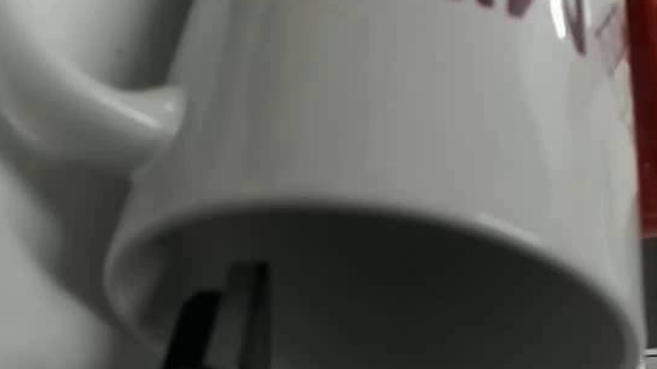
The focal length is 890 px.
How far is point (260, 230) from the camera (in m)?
0.173
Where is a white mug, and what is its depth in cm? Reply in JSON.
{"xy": [378, 141], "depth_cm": 11.7}
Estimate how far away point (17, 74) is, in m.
0.125
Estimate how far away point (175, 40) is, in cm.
17.1
